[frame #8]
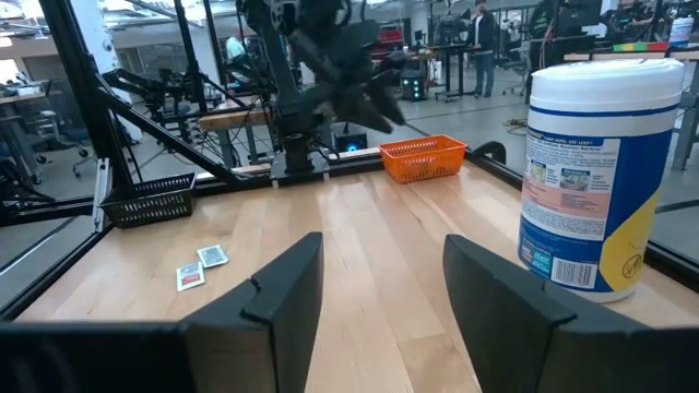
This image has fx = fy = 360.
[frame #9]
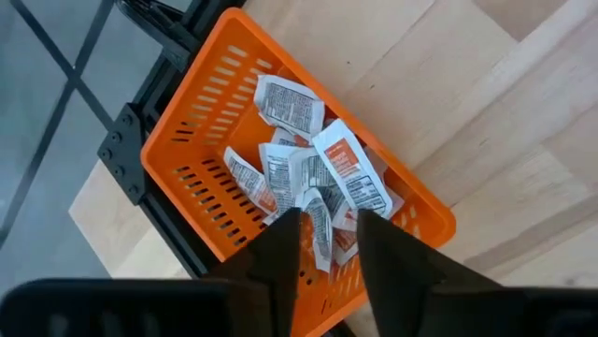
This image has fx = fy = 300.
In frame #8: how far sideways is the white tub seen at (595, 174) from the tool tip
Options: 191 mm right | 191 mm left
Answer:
191 mm right
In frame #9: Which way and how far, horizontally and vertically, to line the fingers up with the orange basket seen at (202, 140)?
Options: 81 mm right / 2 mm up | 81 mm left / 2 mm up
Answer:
81 mm left / 2 mm up
